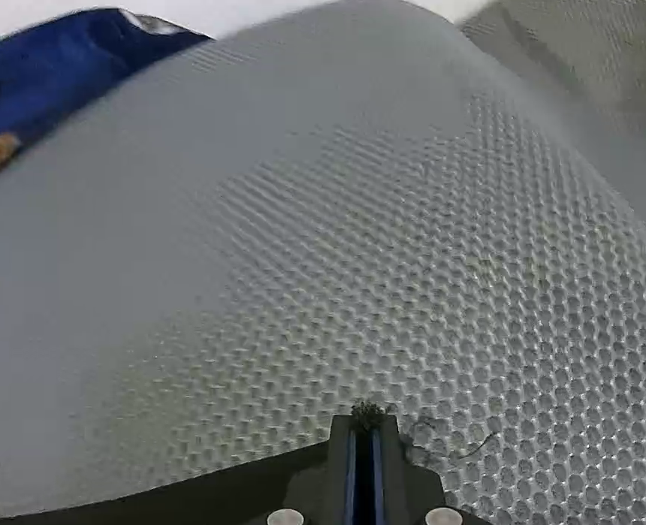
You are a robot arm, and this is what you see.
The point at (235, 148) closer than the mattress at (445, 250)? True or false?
false
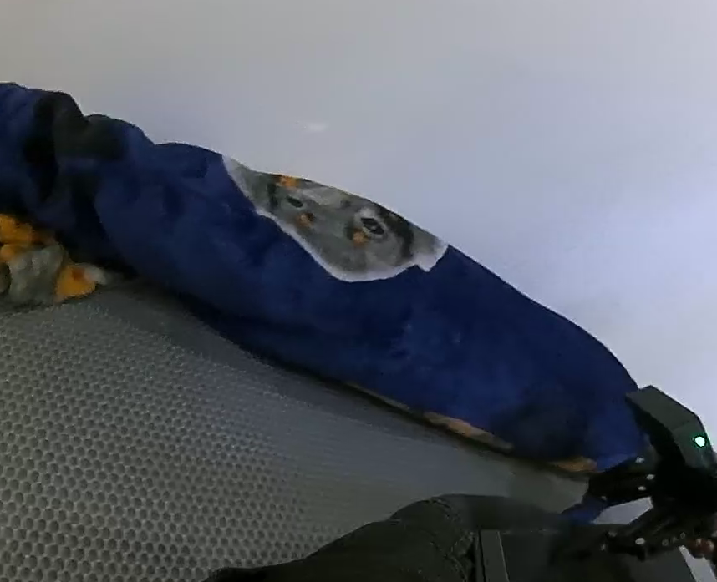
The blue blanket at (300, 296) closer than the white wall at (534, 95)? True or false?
true
